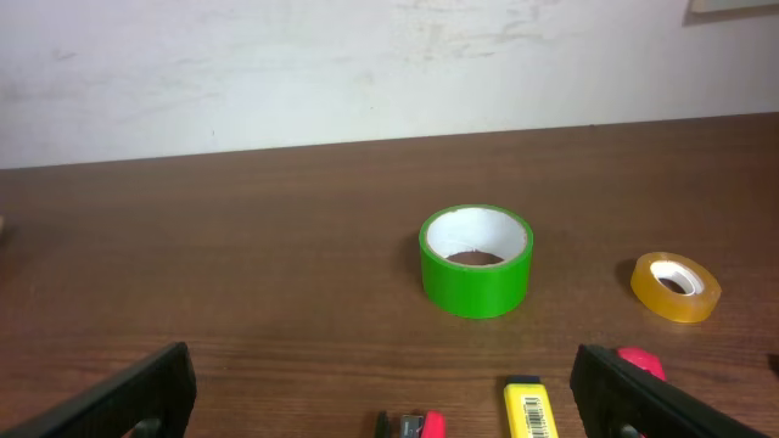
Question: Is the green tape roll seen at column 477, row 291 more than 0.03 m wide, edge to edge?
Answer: yes

